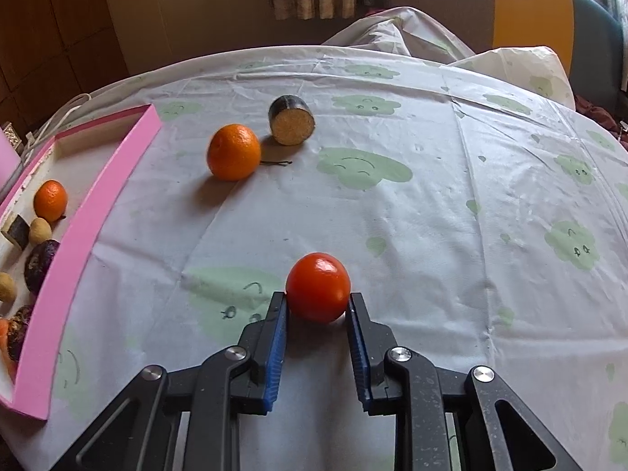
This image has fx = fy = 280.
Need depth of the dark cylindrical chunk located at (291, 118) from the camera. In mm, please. It's roughly 200 mm from the lens.
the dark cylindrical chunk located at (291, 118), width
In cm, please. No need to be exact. Roughly 3 cm.
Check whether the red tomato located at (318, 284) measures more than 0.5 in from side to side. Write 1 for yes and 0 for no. 1
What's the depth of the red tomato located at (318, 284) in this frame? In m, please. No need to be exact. About 0.11 m.
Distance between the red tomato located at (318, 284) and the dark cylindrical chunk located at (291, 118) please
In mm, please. Somewhere around 139 mm.
